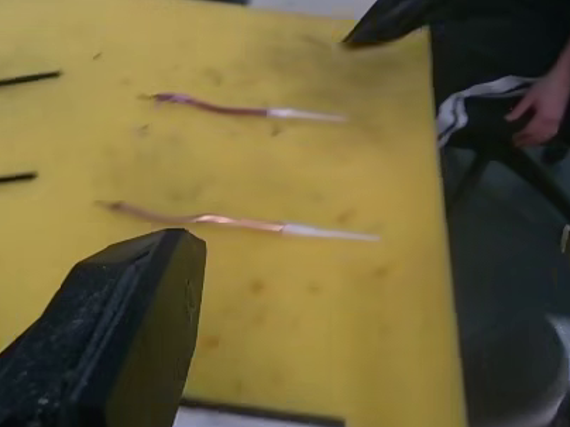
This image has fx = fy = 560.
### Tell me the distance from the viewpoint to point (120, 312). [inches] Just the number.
2.7

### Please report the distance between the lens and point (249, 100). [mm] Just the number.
327

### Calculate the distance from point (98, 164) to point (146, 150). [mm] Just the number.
24

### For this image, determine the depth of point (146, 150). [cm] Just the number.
28.9

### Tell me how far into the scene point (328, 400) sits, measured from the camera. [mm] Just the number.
198

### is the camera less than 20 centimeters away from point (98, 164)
No.

